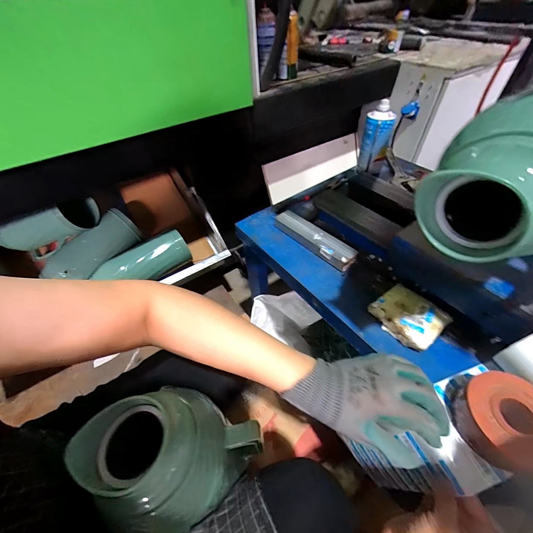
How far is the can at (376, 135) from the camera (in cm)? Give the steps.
Edge pixels: (386, 98), (367, 172)
Physical span ≈ 18.5 cm
Span in pixels = √((386 − 367)² + (172 − 98)²) = 76 px
Focal length ≈ 250 px
Distance = focal length × physical span / span in pixels = 250 × 18.5 / 76 = 60.9 cm
